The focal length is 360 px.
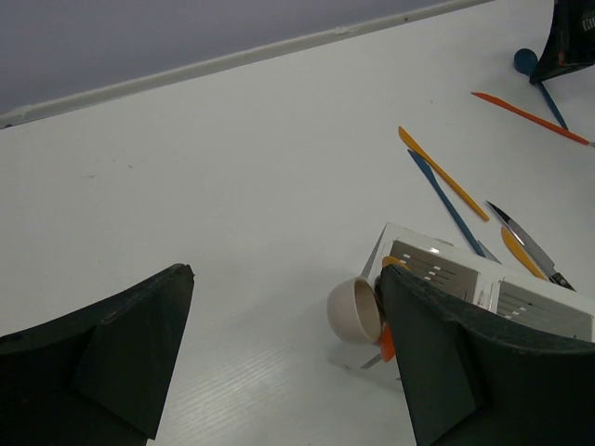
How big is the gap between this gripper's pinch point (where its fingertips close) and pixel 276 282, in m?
0.277

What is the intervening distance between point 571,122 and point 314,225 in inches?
17.99

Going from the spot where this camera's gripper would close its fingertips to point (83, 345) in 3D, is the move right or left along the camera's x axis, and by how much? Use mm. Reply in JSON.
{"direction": "left", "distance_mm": 39}

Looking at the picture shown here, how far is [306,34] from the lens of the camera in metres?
0.663

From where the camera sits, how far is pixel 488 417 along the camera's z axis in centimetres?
7.0

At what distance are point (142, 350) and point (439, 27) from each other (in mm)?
771

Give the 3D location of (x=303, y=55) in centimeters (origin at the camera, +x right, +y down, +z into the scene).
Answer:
(0.6, -29.6, 62.0)

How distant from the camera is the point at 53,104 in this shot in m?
0.558

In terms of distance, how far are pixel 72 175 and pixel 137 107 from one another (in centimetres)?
14.1

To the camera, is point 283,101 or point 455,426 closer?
point 455,426

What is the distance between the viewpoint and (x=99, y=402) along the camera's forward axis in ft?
0.263

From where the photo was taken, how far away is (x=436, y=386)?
9.5cm

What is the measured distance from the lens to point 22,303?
1.296 feet

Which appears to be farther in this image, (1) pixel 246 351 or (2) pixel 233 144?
(2) pixel 233 144

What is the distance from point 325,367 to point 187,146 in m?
0.347

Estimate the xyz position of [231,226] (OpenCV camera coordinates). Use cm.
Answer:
(-8.5, -0.2, 45.4)

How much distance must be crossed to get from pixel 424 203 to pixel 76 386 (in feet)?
1.529

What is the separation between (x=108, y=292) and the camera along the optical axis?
406 millimetres

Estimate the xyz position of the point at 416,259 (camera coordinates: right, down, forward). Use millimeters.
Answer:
(102, 28, 318)

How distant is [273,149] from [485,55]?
17.19 inches

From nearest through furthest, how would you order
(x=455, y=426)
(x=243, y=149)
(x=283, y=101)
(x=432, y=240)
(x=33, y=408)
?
1. (x=33, y=408)
2. (x=455, y=426)
3. (x=432, y=240)
4. (x=243, y=149)
5. (x=283, y=101)

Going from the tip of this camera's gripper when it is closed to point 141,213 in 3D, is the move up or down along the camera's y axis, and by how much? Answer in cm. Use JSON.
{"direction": "up", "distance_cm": 3.5}

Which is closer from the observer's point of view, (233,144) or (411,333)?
(411,333)

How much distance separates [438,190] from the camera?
494 millimetres

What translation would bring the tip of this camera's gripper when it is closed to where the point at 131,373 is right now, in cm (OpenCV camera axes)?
(-3.9, 2.2, -5.4)

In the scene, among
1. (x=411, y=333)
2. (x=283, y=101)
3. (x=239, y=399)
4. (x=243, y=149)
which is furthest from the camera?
(x=283, y=101)

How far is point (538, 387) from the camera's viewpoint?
0.055 meters
